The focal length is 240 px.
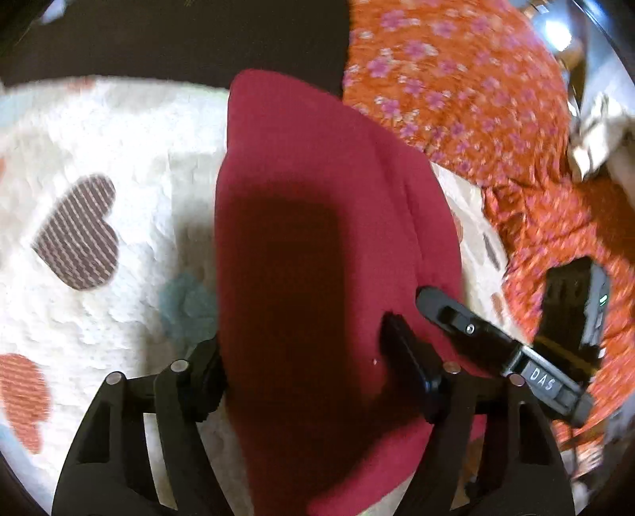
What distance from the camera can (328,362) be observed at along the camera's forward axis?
0.09 metres

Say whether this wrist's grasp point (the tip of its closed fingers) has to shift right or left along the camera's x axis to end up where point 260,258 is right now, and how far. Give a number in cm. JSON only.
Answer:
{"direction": "left", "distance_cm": 2.1}

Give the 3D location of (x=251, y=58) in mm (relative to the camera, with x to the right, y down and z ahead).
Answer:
(-75, -238, 209)

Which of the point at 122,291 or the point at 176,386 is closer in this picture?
the point at 176,386

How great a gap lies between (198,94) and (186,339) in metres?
0.24

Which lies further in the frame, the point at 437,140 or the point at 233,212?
the point at 437,140

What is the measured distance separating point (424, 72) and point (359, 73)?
0.322ft

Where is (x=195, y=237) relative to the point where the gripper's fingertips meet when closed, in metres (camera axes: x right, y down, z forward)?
(-0.074, -0.049, 0.010)

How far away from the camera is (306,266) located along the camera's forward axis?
98mm

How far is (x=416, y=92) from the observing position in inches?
10.93

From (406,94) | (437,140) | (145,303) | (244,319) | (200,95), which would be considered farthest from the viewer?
(437,140)

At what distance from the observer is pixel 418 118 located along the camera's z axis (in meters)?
0.32

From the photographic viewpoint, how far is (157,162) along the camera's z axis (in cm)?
14.2

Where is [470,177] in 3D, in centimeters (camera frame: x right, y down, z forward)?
(36.4, -19.3, 46.5)

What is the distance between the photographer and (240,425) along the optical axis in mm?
81

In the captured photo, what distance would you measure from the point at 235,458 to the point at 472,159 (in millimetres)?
589

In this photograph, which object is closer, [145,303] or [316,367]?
[316,367]

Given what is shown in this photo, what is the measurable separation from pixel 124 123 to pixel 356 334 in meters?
0.24

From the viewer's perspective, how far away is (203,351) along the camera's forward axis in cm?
8.2

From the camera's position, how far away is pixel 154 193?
0.13m

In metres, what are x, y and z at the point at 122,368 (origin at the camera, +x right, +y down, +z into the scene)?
(-0.102, 0.057, 0.091)

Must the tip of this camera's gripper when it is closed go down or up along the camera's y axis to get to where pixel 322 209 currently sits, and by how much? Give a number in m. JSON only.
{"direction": "up", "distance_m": 0.057}

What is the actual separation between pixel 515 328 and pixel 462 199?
28.2cm

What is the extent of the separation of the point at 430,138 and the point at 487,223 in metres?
0.26

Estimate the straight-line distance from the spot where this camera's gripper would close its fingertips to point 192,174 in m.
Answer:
0.13

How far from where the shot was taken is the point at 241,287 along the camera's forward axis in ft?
0.29

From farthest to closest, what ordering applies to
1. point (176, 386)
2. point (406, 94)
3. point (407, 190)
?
point (406, 94)
point (407, 190)
point (176, 386)
